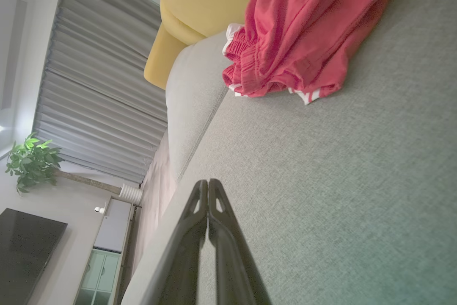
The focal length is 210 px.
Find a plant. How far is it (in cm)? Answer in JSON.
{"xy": [32, 161], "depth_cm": 292.5}
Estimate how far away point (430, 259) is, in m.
0.091
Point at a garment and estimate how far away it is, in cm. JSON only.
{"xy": [294, 46], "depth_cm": 16.5}
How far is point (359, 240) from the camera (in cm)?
12.0
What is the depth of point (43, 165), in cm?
300.3
